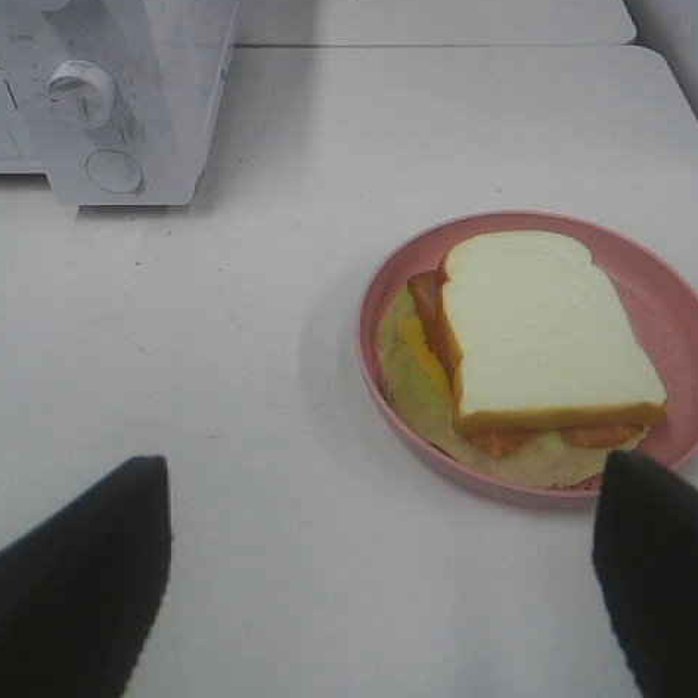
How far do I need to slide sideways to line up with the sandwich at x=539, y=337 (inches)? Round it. Right by 4 inches.
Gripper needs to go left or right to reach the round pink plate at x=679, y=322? Right.
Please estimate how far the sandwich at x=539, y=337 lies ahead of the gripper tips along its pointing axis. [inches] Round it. 10 inches.
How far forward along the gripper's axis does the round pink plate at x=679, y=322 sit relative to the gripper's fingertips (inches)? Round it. 12 inches.
